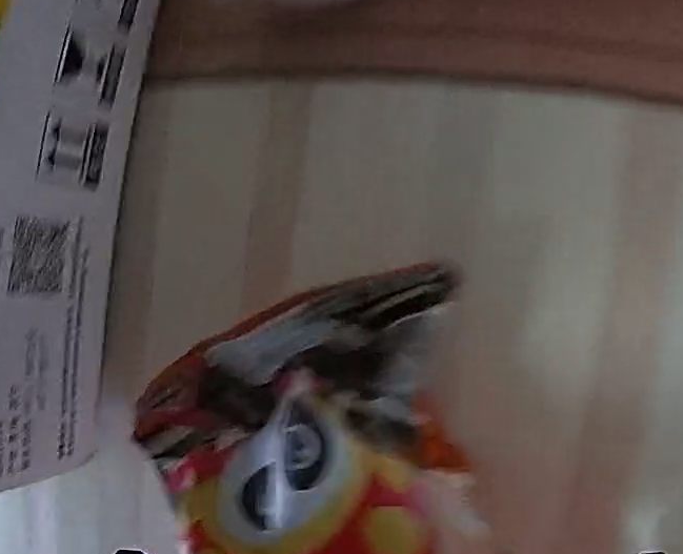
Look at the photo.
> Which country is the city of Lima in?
Peru
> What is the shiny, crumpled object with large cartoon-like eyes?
It looks like a crumpled plastic or foil package.
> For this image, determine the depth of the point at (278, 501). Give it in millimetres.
The distance from the camera to the point at (278, 501) comes out to 118 millimetres.
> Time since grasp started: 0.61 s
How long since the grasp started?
It has been 0.61 s since the grasp started.
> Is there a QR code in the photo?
Yes, there is a QR code on the left side.
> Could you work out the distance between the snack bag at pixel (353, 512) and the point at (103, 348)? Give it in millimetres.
Straight-line distance, the snack bag at pixel (353, 512) to the point at (103, 348): 100 millimetres.
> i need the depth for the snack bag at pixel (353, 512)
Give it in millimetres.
Along the camera's viewing axis, the snack bag at pixel (353, 512) is 117 millimetres out.
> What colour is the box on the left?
The box is mostly white or pale grey.
